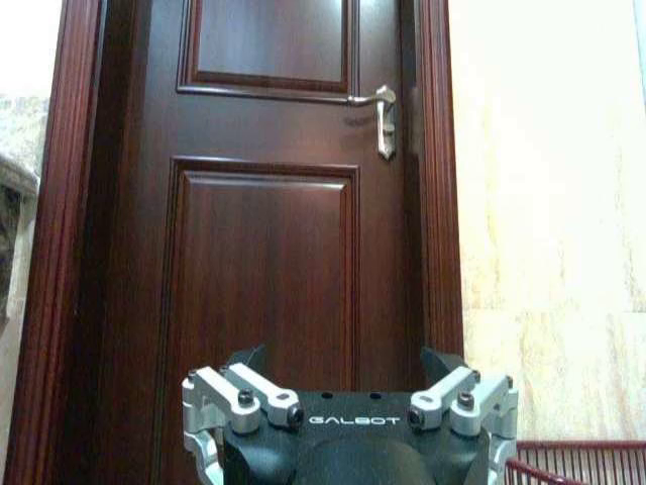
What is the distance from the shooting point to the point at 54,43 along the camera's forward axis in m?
0.649

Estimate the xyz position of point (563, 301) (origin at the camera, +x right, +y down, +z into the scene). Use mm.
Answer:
(483, 83, 670)

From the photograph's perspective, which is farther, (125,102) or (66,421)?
(125,102)

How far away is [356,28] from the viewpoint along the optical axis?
837 millimetres

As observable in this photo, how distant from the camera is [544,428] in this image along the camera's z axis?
2.083 ft

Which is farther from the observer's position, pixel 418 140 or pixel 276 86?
pixel 276 86

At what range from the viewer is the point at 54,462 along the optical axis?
1.826 ft

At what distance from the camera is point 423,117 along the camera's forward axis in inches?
27.62

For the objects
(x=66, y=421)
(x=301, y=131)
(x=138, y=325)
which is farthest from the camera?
(x=301, y=131)

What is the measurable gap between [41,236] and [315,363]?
21.53 inches

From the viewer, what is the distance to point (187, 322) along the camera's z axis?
27.71 inches

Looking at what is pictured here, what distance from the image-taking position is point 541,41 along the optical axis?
743 mm

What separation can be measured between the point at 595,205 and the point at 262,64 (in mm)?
785

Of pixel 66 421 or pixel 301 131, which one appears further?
pixel 301 131

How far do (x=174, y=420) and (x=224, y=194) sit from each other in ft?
1.224

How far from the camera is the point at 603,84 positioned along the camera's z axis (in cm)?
74.0

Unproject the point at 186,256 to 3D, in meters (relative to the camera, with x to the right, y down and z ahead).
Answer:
(-0.310, 0.015, 0.725)

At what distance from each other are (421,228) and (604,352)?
0.409 m

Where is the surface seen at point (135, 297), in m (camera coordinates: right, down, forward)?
(-0.407, 0.081, 0.701)

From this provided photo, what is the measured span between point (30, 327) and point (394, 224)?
2.331ft

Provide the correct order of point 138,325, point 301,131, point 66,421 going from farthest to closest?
point 301,131
point 138,325
point 66,421

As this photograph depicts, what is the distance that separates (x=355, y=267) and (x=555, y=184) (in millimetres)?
447

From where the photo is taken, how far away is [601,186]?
70.8cm
